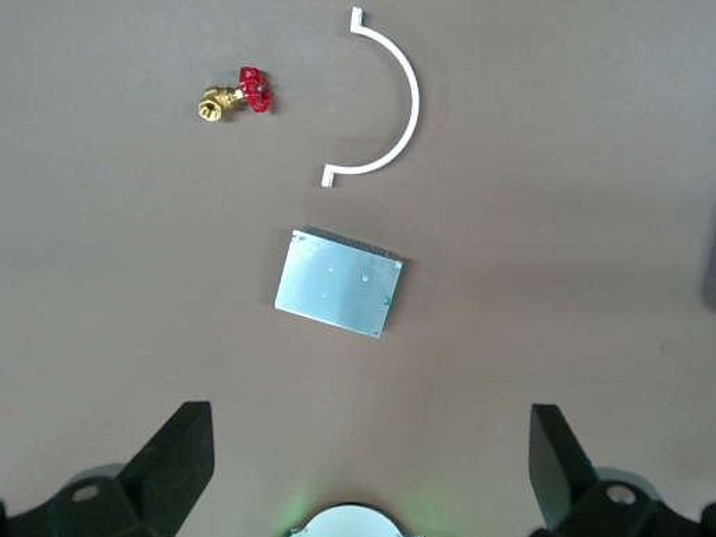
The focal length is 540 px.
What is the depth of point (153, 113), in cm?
62.4
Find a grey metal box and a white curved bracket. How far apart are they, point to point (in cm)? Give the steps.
Grey metal box: pixel (339, 280), depth: about 62.3 cm
White curved bracket: pixel (331, 169), depth: about 61.0 cm
Difference across the image: about 12.7 cm
Depth difference = 62.3 - 61.0 = 1.3 cm
Total distance = sqrt(difference across the image^2 + depth difference^2) = sqrt(12.7^2 + 1.3^2) = 12.8 cm
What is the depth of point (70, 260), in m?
0.67
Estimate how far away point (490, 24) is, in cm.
59.3
